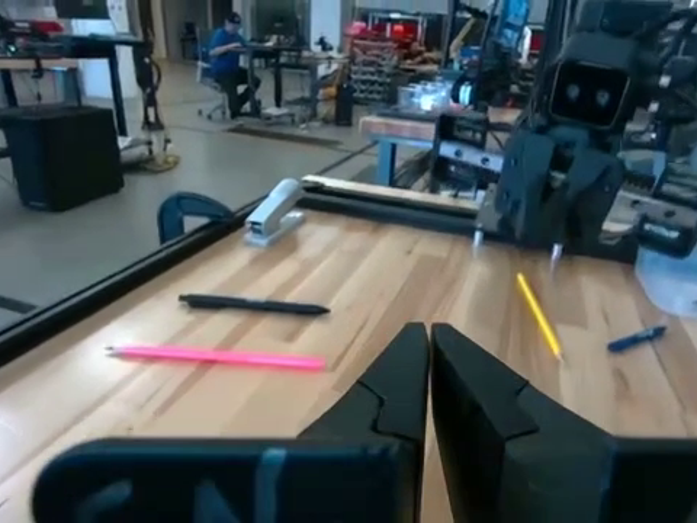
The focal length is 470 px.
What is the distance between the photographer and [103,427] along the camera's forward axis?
0.319m

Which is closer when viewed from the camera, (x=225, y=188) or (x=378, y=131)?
(x=378, y=131)

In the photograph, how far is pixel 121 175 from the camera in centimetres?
354.6

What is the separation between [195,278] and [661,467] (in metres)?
0.520

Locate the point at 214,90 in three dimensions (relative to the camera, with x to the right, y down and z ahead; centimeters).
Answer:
(-147.6, -190.0, 539.5)

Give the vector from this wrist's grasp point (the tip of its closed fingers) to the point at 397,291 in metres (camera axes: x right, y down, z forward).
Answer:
(0.033, 0.012, 0.398)

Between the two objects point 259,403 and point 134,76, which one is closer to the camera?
point 259,403

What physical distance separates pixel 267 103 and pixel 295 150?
0.957 meters

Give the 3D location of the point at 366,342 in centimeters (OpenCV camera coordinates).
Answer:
(1.7, 7.1, 41.7)

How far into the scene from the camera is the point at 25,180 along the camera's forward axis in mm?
3098

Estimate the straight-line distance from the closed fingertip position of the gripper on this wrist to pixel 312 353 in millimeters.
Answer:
301

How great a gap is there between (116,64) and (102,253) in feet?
6.616

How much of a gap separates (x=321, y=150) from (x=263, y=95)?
1.134 m

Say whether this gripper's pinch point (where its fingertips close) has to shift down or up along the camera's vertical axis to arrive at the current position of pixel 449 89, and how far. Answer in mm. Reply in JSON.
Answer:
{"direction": "up", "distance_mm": 699}

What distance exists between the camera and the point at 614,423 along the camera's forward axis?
0.327 meters

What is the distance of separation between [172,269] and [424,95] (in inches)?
64.29

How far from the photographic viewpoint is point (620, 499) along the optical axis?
1.39 inches

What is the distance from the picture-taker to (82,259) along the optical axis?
2541 mm

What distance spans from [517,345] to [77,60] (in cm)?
418.9

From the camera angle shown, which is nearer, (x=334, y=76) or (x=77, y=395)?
(x=77, y=395)

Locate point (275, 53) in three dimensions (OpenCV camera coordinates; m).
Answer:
(-0.752, -2.183, 5.018)

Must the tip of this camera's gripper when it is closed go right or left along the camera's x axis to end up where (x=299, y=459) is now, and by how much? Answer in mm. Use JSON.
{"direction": "left", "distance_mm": 24}

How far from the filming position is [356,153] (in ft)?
15.280

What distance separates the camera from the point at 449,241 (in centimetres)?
64.1

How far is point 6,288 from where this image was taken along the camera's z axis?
2.253 meters

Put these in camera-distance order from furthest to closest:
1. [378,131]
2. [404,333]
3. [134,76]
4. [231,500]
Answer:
[134,76], [378,131], [404,333], [231,500]

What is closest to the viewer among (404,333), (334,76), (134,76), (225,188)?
(404,333)
